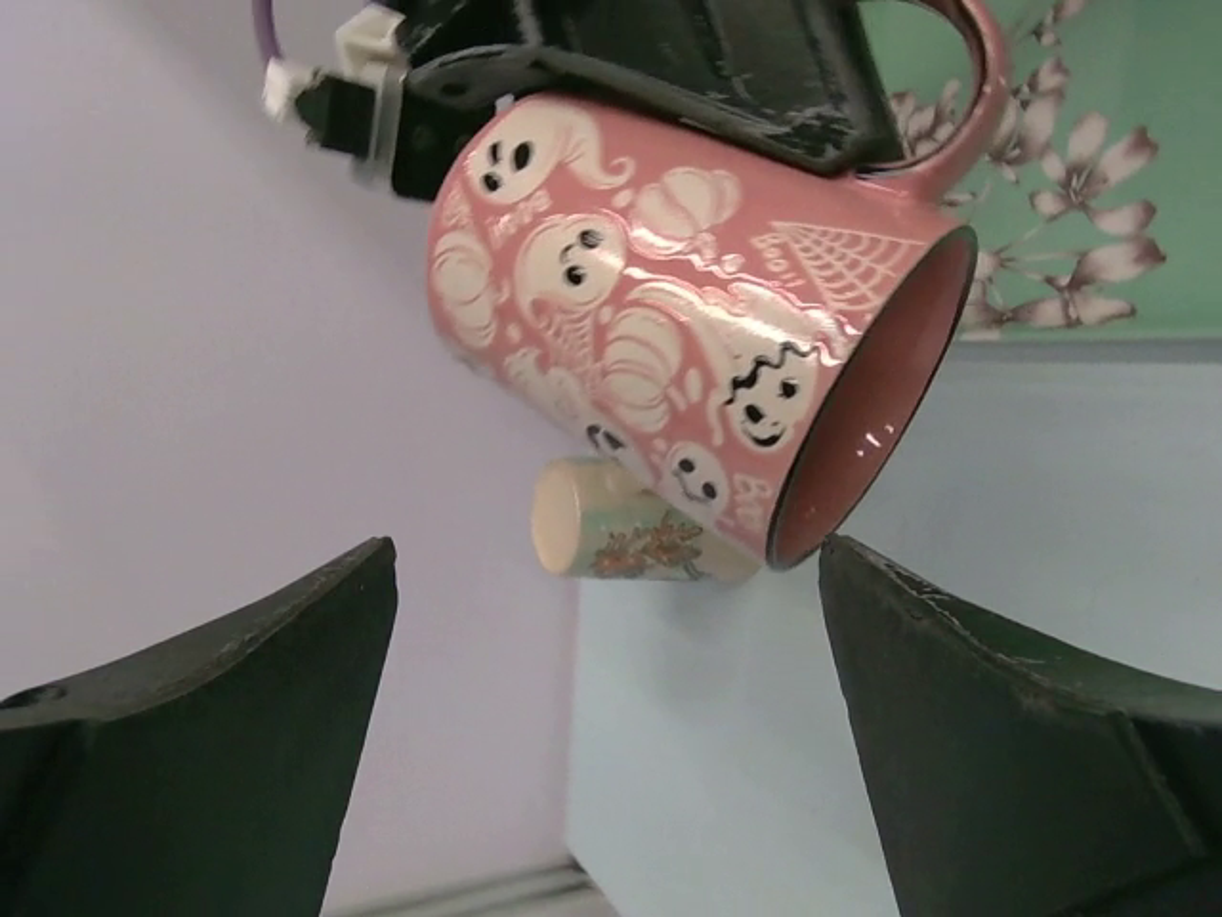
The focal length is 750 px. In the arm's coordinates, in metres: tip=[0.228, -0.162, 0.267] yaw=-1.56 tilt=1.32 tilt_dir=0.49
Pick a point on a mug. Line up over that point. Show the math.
Mug: pixel (728, 316)
Where the gripper would land: (737, 554)
Offset right in the picture: about 0.019 m
Offset up in the picture: about 0.046 m
Picture right, in the arm's axes = (cos(yaw), sin(yaw)) = (cos(-1.56), sin(-1.56)) = (0.011, -1.000)
Picture up, in the arm's axes = (-sin(yaw), cos(yaw)) = (1.000, 0.011)
Move = offset right * picture right + offset up * picture up = 0.019 * (0.011, -1.000) + 0.046 * (1.000, 0.011) = (0.046, -0.018) m
Goal = tip + move = (0.228, -0.162) + (0.046, -0.018) = (0.274, -0.180) m
Distance to move = sqrt(0.046^2 + (-0.018)^2) = 0.049 m
Lined up before the move (within 0.02 m)? 0.049 >= 0.02, so no
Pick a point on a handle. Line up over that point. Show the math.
Handle: pixel (927, 176)
Where the gripper would land: (737, 554)
Offset right in the picture: about 0.039 m
Offset up in the picture: about 0.077 m
Picture right, in the arm's axes = (cos(yaw), sin(yaw)) = (cos(-1.56), sin(-1.56)) = (0.011, -1.000)
Picture up, in the arm's axes = (-sin(yaw), cos(yaw)) = (1.000, 0.011)
Move = offset right * picture right + offset up * picture up = 0.039 * (0.011, -1.000) + 0.077 * (1.000, 0.011) = (0.077, -0.038) m
Goal = tip + move = (0.228, -0.162) + (0.077, -0.038) = (0.305, -0.200) m
Distance to move = sqrt(0.077^2 + (-0.038)^2) = 0.086 m
Lined up before the move (within 0.02 m)? 0.086 >= 0.02, so no
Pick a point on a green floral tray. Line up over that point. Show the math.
Green floral tray: pixel (1093, 201)
Where the gripper would land: (737, 554)
Offset right in the picture: about -0.024 m, ignoring height (the point only appears right of the landing spot because of the viewpoint)
Offset up in the picture: about 0.149 m
Picture right, in the arm's axes = (cos(yaw), sin(yaw)) = (cos(-1.56), sin(-1.56)) = (0.011, -1.000)
Picture up, in the arm's axes = (-sin(yaw), cos(yaw)) = (1.000, 0.011)
Move = offset right * picture right + offset up * picture up = -0.024 * (0.011, -1.000) + 0.149 * (1.000, 0.011) = (0.149, 0.026) m
Goal = tip + move = (0.228, -0.162) + (0.149, 0.026) = (0.377, -0.136) m
Distance to move = sqrt(0.149^2 + 0.026^2) = 0.151 m
Lined up before the move (within 0.02 m)? 0.151 >= 0.02, so no
